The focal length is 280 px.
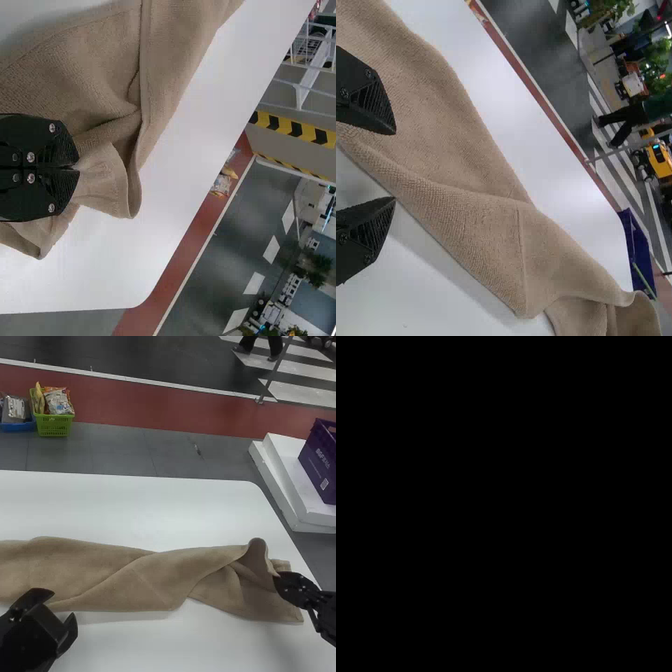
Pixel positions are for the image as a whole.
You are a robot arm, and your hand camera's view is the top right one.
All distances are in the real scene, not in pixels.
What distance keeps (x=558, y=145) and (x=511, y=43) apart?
274.5 cm

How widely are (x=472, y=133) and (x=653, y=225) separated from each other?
6587 millimetres

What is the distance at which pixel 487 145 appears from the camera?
30.5 cm

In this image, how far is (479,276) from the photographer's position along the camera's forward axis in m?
0.257

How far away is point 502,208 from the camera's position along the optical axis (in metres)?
0.277

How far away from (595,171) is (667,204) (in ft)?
18.151

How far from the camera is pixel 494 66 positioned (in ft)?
1.500

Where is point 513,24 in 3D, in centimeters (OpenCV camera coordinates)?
(11.3, -173.6, 328.6)

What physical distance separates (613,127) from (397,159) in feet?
21.408

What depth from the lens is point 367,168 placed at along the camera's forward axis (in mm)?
208

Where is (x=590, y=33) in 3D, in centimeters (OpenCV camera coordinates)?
(256.3, -398.8, 819.1)

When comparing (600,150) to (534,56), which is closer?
(534,56)

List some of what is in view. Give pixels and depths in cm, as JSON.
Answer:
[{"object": "towel", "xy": [456, 147], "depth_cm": 28.3}]

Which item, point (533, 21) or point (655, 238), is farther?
point (655, 238)

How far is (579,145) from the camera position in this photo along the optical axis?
142.49 inches

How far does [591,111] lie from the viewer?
498.9 cm

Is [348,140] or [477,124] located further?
[477,124]

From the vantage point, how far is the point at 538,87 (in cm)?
315.5
